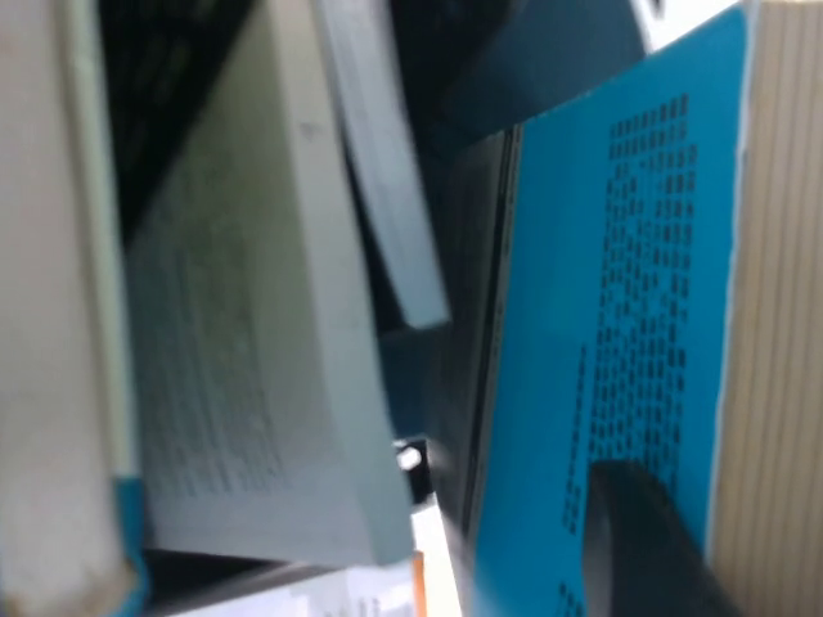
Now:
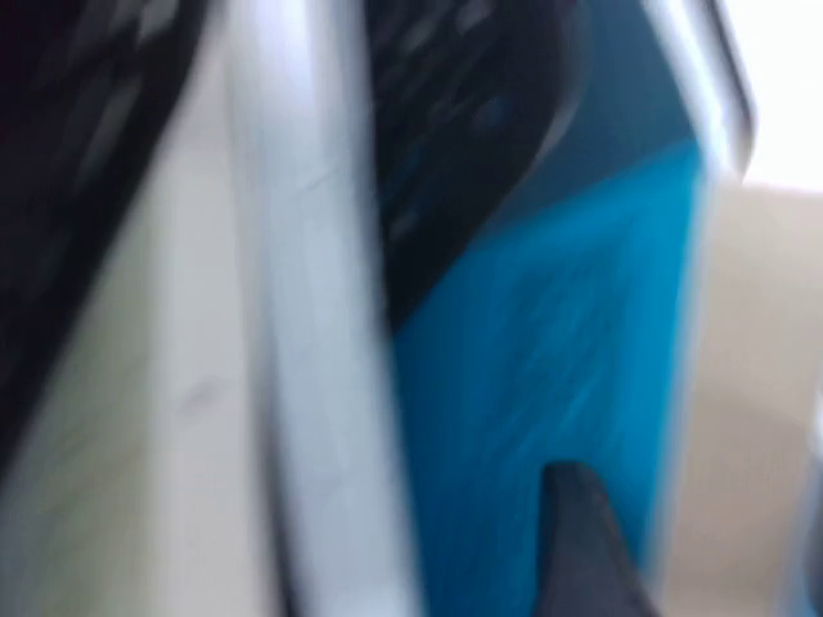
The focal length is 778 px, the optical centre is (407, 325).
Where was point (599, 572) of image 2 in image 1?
on the gripper
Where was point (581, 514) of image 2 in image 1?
on the gripper
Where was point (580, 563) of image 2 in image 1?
on the gripper
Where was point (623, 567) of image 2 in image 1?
on the gripper
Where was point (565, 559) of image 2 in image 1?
on the gripper
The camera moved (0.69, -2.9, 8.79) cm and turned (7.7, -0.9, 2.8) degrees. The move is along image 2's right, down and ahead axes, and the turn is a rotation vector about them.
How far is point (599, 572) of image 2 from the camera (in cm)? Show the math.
Same point in image 1: it moves with the camera, so can't triangulate
Depth ≈ 8.1 cm
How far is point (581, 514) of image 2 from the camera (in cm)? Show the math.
Same point in image 1: it moves with the camera, so can't triangulate
Depth ≈ 9.3 cm
